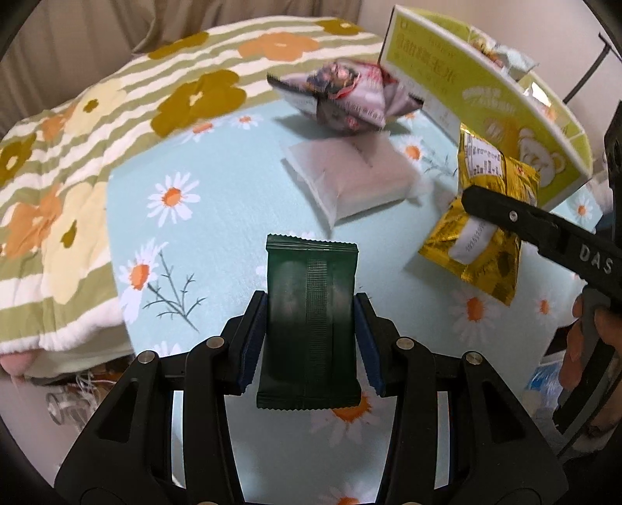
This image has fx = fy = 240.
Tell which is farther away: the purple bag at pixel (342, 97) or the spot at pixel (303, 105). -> The spot at pixel (303, 105).
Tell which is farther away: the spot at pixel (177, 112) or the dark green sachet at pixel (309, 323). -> The spot at pixel (177, 112).
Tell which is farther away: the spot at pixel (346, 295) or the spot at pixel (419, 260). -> The spot at pixel (419, 260).
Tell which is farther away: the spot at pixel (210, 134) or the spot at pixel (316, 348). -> The spot at pixel (210, 134).
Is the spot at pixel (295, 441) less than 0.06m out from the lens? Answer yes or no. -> No.
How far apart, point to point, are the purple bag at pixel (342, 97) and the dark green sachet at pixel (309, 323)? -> 0.158m.
